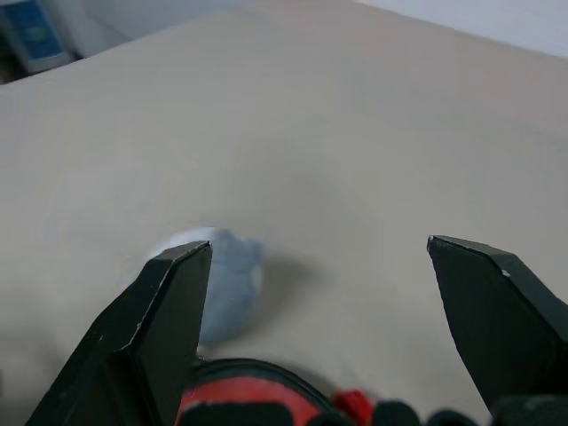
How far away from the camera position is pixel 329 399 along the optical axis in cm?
21.6

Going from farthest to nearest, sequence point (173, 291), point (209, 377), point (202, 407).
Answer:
point (209, 377), point (173, 291), point (202, 407)

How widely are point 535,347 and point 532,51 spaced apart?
2.084 ft

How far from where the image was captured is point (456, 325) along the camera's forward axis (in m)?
0.09

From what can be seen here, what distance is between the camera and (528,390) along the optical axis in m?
0.07

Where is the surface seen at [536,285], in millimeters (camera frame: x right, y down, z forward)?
(51, 14, 69)

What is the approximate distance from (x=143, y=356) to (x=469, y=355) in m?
0.07

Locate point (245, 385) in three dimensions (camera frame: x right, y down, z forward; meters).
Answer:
(-0.021, 0.108, 0.219)

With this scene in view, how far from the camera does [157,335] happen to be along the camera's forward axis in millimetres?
65

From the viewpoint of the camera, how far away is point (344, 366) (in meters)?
0.23

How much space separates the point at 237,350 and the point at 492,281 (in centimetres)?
20.0

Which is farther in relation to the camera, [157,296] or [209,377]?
[209,377]

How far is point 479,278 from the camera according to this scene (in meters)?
0.08

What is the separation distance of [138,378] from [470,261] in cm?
7.5

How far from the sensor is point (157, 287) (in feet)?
0.23

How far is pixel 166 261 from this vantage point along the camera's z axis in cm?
7.8

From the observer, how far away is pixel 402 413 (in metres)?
0.05

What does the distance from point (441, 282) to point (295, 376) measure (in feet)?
0.52

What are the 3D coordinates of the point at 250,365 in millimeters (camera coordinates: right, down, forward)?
(-19, 99, 227)

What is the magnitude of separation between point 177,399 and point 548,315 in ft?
0.24

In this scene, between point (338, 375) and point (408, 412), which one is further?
point (338, 375)

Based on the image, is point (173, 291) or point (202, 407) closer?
point (202, 407)

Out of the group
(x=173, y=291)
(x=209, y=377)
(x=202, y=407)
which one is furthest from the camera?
(x=209, y=377)
